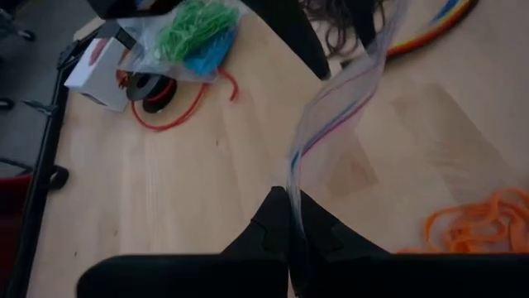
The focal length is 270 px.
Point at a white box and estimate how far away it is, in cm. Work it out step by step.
Position in the image: (92, 79)
Edge pixels: (92, 100), (122, 45)
Size in the image = √((122 − 92)² + (100 − 45)²) = 63 px
True size ≈ 9.7 cm
Distance = focal length × true size / size in the image = 270 × 9.7 / 63 = 41.6 cm
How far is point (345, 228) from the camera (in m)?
0.071
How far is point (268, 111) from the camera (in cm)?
31.0
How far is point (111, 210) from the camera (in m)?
0.354
